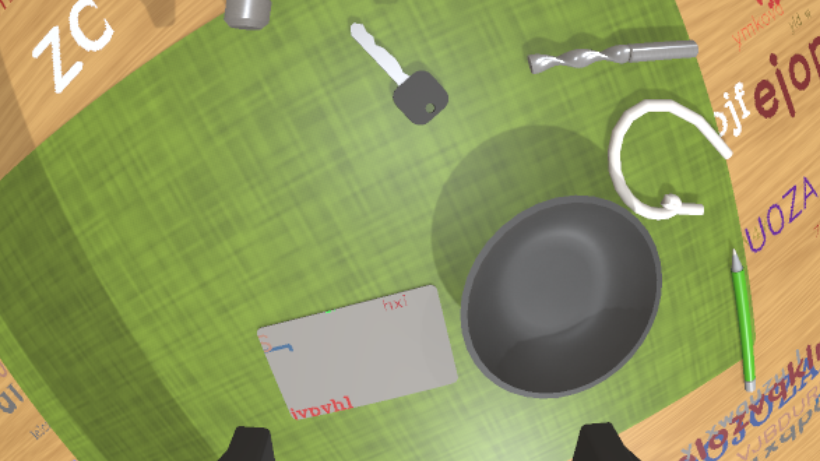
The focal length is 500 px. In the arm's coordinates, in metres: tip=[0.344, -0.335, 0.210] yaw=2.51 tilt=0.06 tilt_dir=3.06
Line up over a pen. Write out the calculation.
Pen: at (743, 322)
Going straight down, the gripper lands at: (398, 291)
Error right in the image ≈ 0.197 m
Error up in the image ≈ -0.022 m
Image right, in the arm's axes = (cos(yaw), sin(yaw)) = (cos(2.51), sin(2.51)) = (-0.807, 0.590)
Image up, in the arm's axes = (-sin(yaw), cos(yaw)) = (-0.590, -0.807)
Move = error right × image right + error up × image up = 0.197 × (-0.807, 0.590) + (-0.022) × (-0.590, -0.807) = (-0.146, 0.134) m
Goal = tip + move = (0.344, -0.335) + (-0.146, 0.134) = (0.198, -0.201) m
Distance to move = √((-0.146)² + 0.134²) = 0.198 m
Lined up before moving (within 0.02 m)? 0.198 ≥ 0.02, so no
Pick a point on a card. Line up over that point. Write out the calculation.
Card: at (361, 352)
Going straight down, the gripper lands at: (398, 291)
Error right in the image ≈ -0.018 m
Error up in the image ≈ -0.030 m
Image right, in the arm's axes = (cos(yaw), sin(yaw)) = (cos(2.51), sin(2.51)) = (-0.807, 0.590)
Image up, in the arm's axes = (-sin(yaw), cos(yaw)) = (-0.590, -0.807)
Move = error right × image right + error up × image up = -0.018 × (-0.807, 0.590) + (-0.030) × (-0.590, -0.807) = (0.032, 0.014) m
Goal = tip + move = (0.344, -0.335) + (0.032, 0.014) = (0.376, -0.321) m
Distance to move = √(0.032² + 0.014²) = 0.035 m
Lined up before moving (within 0.02 m)? 0.035 ≥ 0.02, so no
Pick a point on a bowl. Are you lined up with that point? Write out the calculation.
Bowl: at (560, 296)
Going straight down, the gripper lands at: (398, 291)
Error right in the image ≈ 0.076 m
Error up in the image ≈ -0.003 m
Image right, in the arm's axes = (cos(yaw), sin(yaw)) = (cos(2.51), sin(2.51)) = (-0.807, 0.590)
Image up, in the arm's axes = (-sin(yaw), cos(yaw)) = (-0.590, -0.807)
Move = error right × image right + error up × image up = 0.076 × (-0.807, 0.590) + (-0.003) × (-0.590, -0.807) = (-0.060, 0.047) m
Goal = tip + move = (0.344, -0.335) + (-0.060, 0.047) = (0.284, -0.288) m
Distance to move = √((-0.060)² + 0.047²) = 0.076 m
Lined up (within 0.02 m)? 0.076 ≥ 0.02, so no
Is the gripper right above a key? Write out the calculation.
Key: at (408, 87)
Going straight down, the gripper lands at: (398, 291)
Error right in the image ≈ 0.003 m
Error up in the image ≈ 0.089 m
Image right, in the arm's axes = (cos(yaw), sin(yaw)) = (cos(2.51), sin(2.51)) = (-0.807, 0.590)
Image up, in the arm's axes = (-sin(yaw), cos(yaw)) = (-0.590, -0.807)
Move = error right × image right + error up × image up = 0.003 × (-0.807, 0.590) + 0.089 × (-0.590, -0.807) = (-0.055, -0.070) m
Goal = tip + move = (0.344, -0.335) + (-0.055, -0.070) = (0.289, -0.405) m
Distance to move = √((-0.055)² + (-0.070)²) = 0.089 m
Lined up (within 0.02 m)? 0.089 ≥ 0.02, so no
